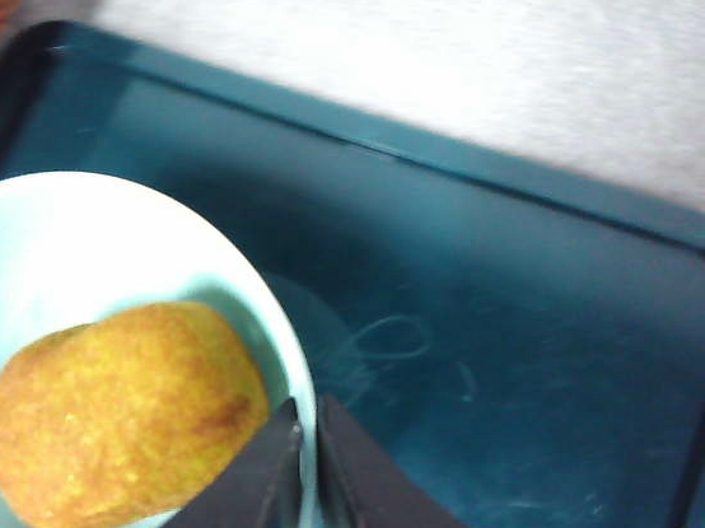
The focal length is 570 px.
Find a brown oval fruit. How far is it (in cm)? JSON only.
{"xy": [117, 414], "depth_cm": 12.6}
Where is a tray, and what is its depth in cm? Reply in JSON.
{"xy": [499, 308], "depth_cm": 17.1}
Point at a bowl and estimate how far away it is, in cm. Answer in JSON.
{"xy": [36, 255], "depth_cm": 15.1}
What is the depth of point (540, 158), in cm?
17.9
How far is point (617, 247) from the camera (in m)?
0.168
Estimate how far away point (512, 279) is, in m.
0.172
